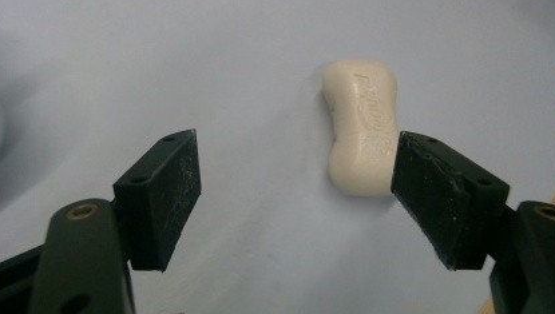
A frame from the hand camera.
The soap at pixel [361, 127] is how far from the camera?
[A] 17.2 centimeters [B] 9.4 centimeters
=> A
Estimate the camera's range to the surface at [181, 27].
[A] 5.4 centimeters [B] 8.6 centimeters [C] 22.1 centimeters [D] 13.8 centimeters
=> C
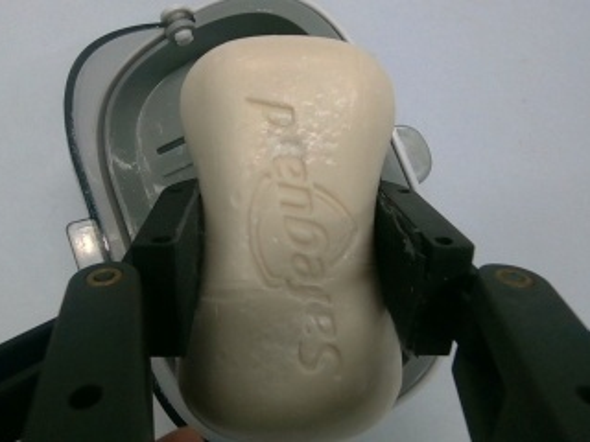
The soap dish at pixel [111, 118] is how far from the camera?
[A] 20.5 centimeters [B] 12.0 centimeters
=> B
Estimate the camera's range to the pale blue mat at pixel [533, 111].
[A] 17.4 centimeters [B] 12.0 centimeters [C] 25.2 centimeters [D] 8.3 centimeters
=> A
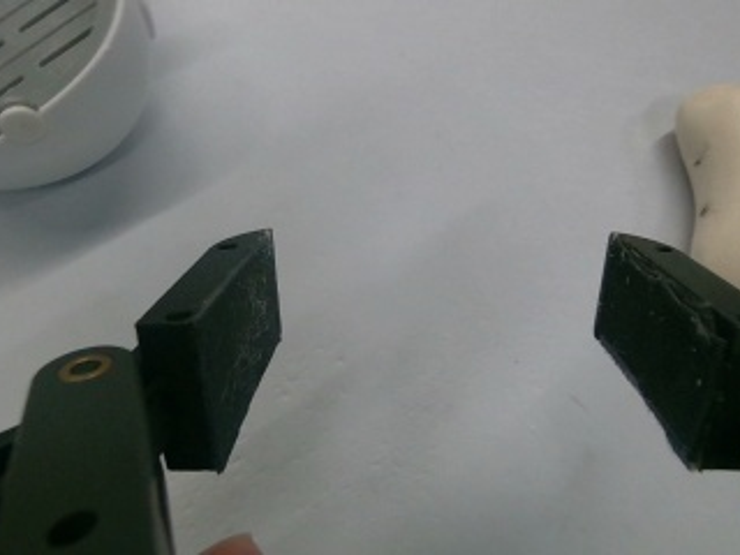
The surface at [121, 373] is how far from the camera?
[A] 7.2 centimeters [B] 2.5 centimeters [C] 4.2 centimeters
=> A
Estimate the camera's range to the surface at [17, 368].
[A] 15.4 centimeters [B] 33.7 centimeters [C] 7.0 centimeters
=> A
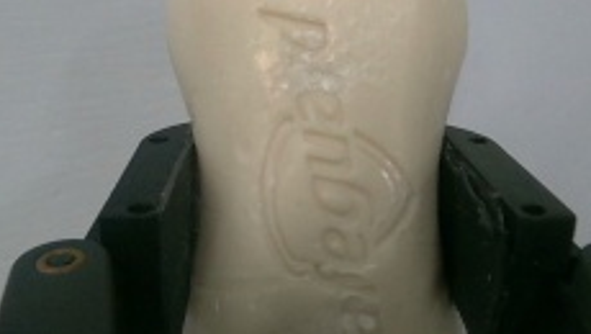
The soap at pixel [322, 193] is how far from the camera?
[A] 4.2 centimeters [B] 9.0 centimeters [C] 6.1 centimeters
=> B
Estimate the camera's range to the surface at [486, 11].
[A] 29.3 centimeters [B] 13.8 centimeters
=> B
